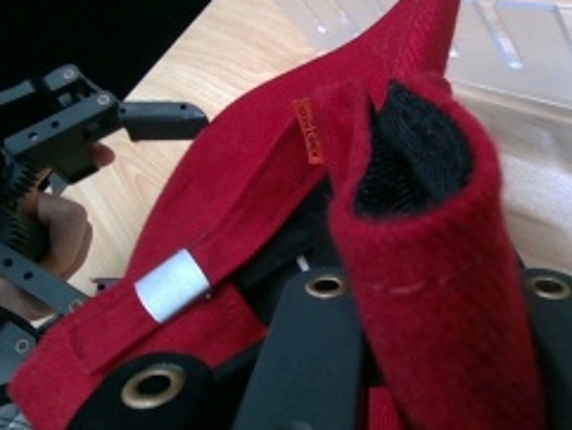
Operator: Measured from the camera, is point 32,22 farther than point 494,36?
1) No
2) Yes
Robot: 2
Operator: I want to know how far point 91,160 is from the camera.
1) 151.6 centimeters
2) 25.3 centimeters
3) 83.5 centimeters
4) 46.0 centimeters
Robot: 2
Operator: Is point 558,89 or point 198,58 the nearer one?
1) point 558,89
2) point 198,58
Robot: 1
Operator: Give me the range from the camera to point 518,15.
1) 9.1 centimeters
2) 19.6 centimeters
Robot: 2
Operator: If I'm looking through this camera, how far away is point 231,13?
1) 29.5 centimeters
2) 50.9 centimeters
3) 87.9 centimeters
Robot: 2
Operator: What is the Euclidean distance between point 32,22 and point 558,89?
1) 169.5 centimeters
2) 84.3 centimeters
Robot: 2
